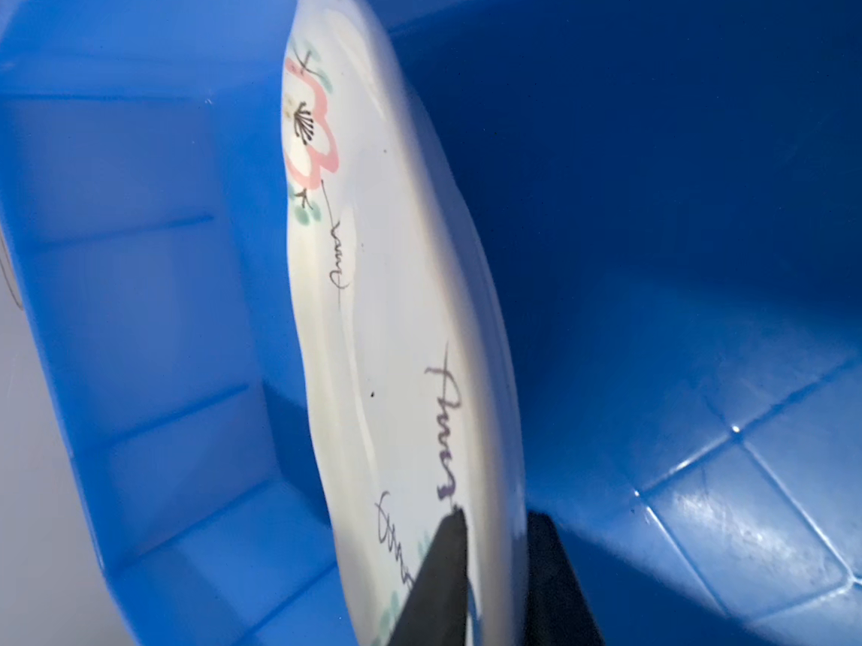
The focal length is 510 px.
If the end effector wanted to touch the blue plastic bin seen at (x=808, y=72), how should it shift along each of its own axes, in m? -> Right 0.063 meters, then up 0.073 meters, then forward 0.041 meters
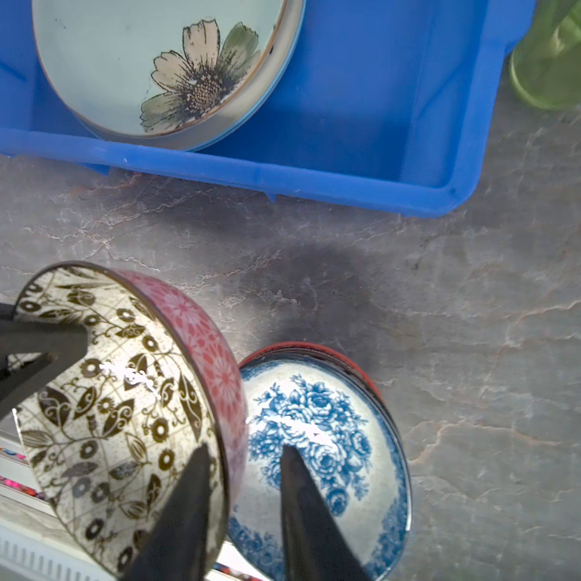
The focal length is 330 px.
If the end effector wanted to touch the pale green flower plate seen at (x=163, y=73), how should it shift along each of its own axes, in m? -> Left 0.057 meters, then up 0.107 meters, then forward 0.222 meters
